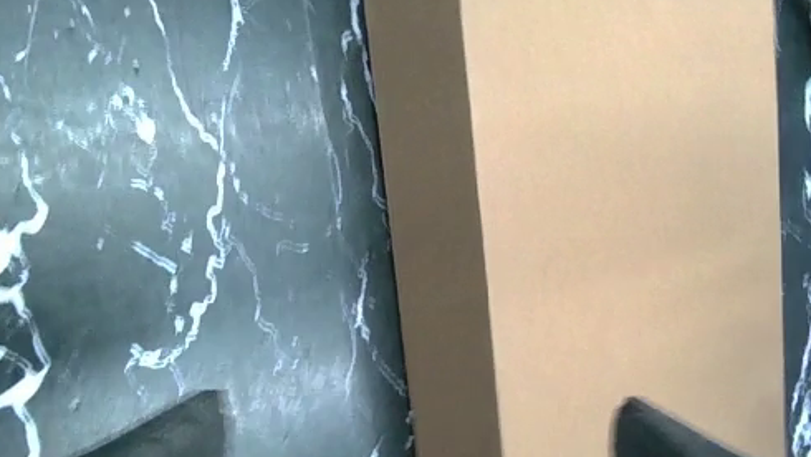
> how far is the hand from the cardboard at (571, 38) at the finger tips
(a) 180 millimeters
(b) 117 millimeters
a
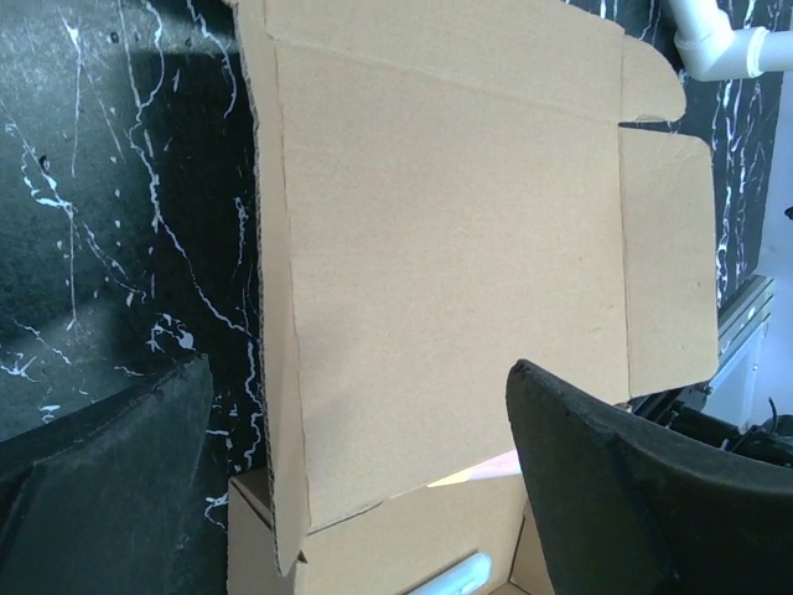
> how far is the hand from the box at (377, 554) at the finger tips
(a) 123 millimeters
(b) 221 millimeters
b
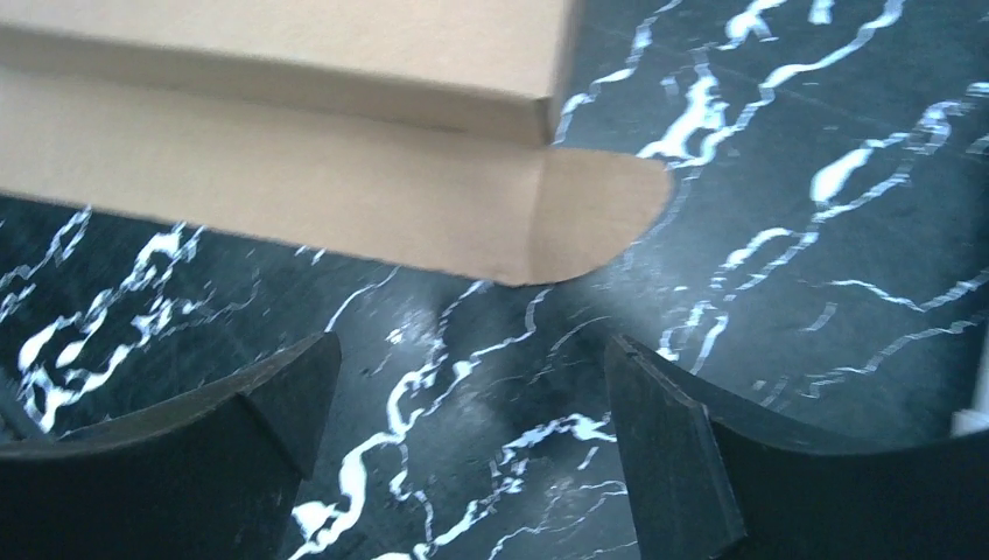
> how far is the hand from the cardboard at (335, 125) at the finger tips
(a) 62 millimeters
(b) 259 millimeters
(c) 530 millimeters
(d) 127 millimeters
d
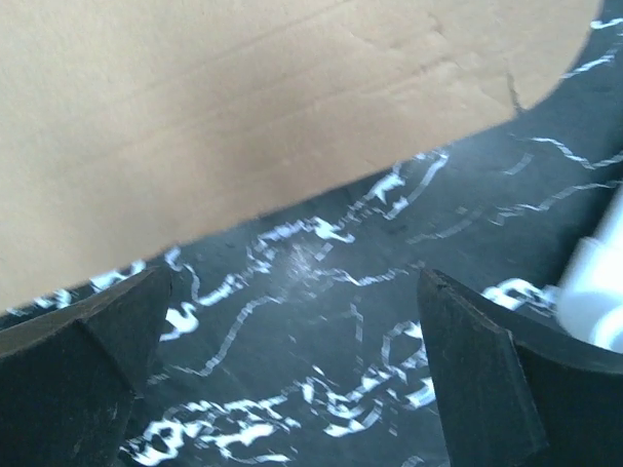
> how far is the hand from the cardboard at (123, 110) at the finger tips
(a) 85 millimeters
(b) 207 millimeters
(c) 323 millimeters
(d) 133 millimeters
a
